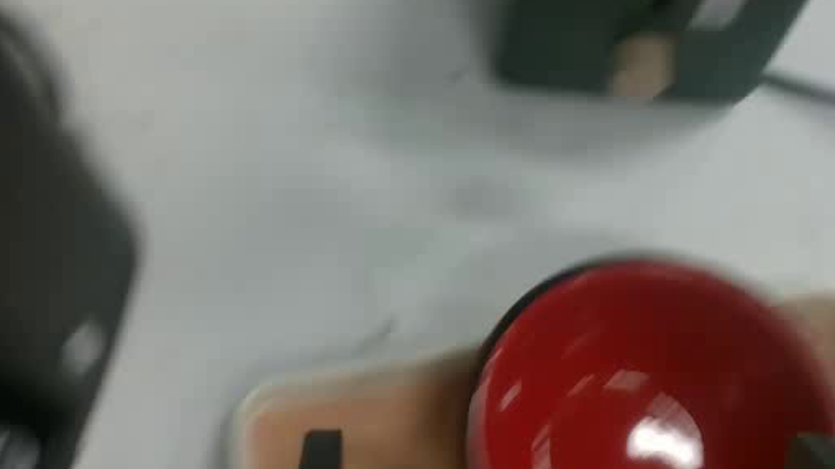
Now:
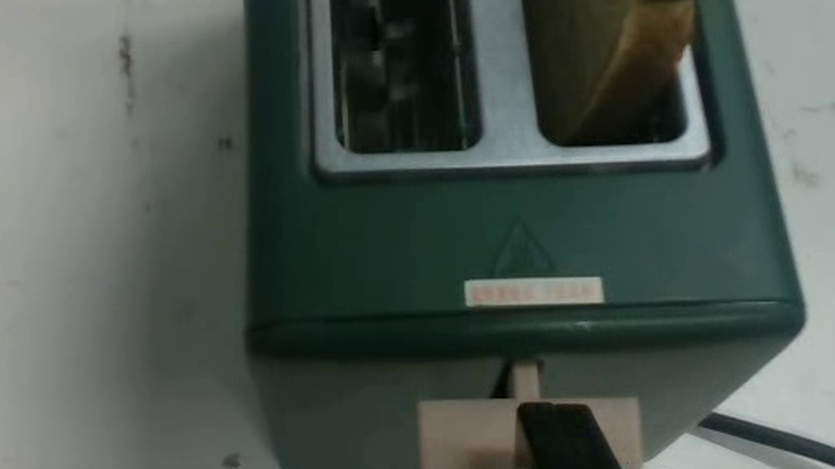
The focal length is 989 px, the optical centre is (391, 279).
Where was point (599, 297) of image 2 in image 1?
out of view
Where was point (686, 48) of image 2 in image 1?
out of view
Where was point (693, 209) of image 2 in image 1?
out of view
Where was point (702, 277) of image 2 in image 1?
out of view
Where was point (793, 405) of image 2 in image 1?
out of view
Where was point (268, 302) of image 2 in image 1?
out of view
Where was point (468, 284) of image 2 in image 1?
out of view
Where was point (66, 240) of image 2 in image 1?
out of view
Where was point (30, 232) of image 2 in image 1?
out of view
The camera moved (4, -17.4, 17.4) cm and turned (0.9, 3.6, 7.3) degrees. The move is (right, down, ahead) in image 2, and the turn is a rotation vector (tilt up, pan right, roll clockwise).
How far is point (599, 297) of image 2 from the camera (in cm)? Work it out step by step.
Match in image 1: out of view, so can't triangulate
Depth by eye: about 22.1 cm
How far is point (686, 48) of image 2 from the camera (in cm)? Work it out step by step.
Match in image 1: out of view, so can't triangulate
Depth by eye: about 24.0 cm
